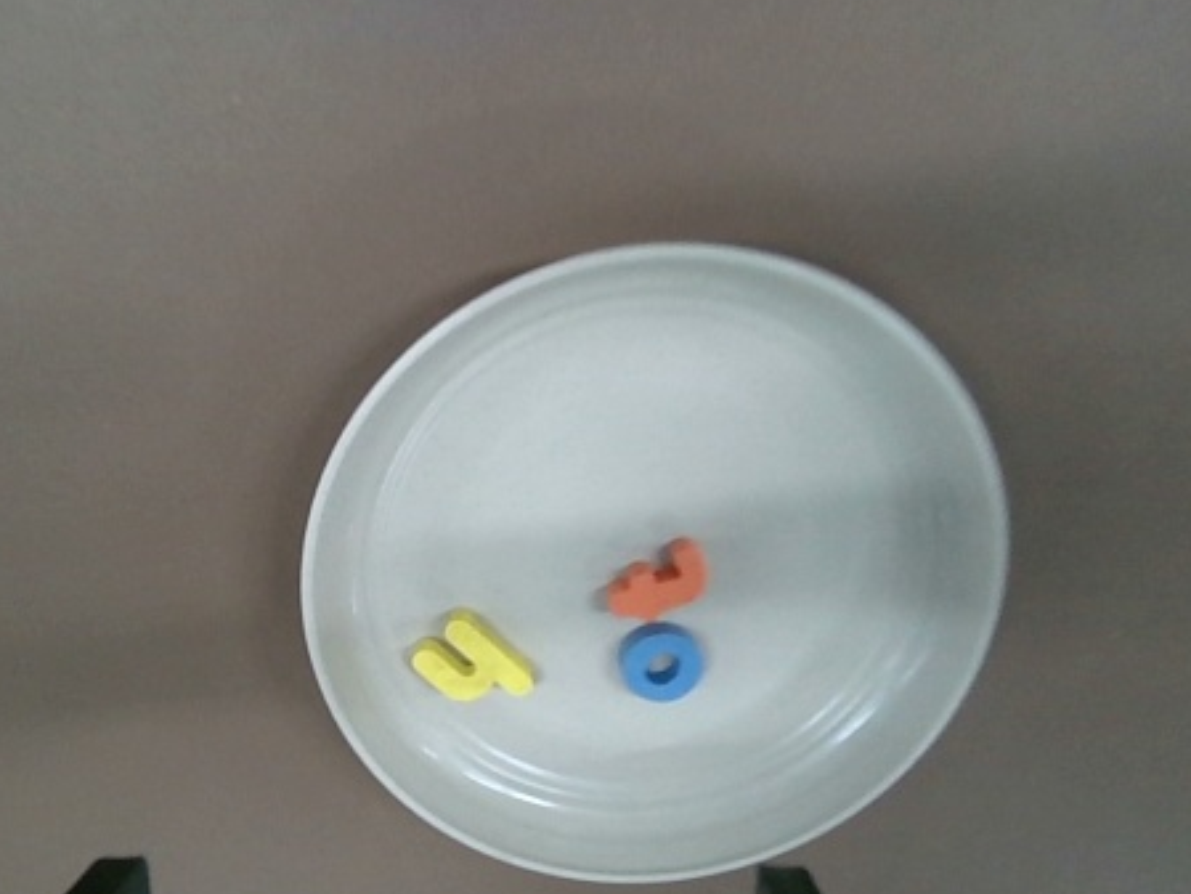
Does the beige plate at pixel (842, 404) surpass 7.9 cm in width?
yes

